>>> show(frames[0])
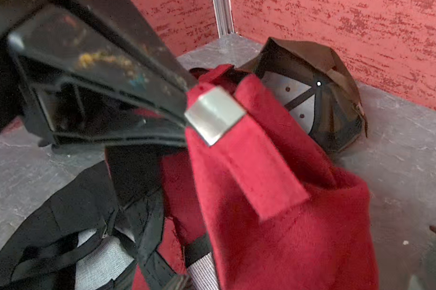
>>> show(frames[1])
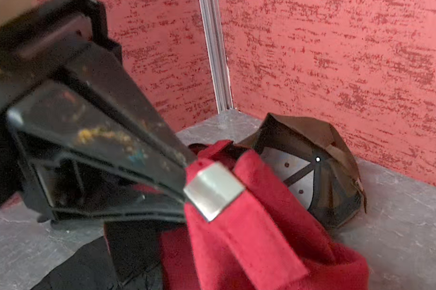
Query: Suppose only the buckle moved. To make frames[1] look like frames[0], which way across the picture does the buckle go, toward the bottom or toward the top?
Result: toward the top
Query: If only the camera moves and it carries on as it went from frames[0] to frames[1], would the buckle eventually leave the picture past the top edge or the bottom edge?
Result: the bottom edge
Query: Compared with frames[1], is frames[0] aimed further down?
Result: yes
